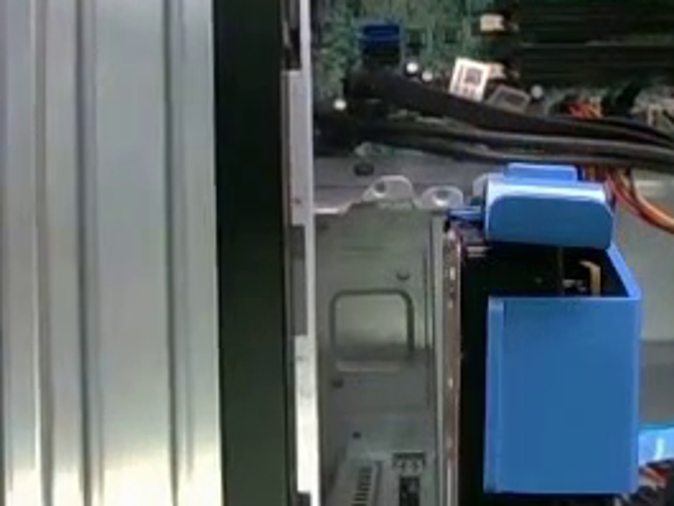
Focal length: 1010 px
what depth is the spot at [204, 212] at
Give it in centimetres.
46.2 centimeters
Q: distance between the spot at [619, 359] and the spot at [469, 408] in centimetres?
2.1 centimeters
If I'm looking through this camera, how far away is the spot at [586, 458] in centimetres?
12.4 centimeters
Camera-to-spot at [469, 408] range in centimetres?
13.2 centimeters
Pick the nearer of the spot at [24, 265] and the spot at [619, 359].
the spot at [619, 359]
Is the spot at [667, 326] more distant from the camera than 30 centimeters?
yes
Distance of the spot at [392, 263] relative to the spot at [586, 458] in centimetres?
33.1 centimeters
